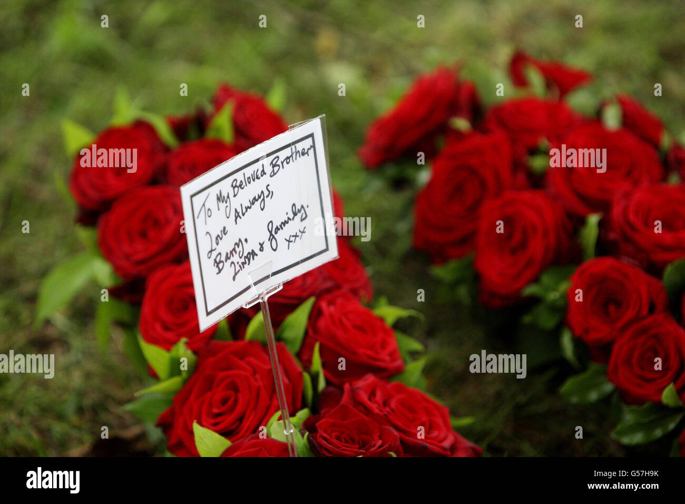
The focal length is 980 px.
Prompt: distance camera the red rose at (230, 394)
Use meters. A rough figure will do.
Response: 0.51 meters

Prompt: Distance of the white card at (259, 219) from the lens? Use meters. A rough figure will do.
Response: 0.49 meters

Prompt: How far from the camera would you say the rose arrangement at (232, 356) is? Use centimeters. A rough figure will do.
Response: 51 centimeters

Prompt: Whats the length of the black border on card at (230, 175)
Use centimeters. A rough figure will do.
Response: 11 centimeters

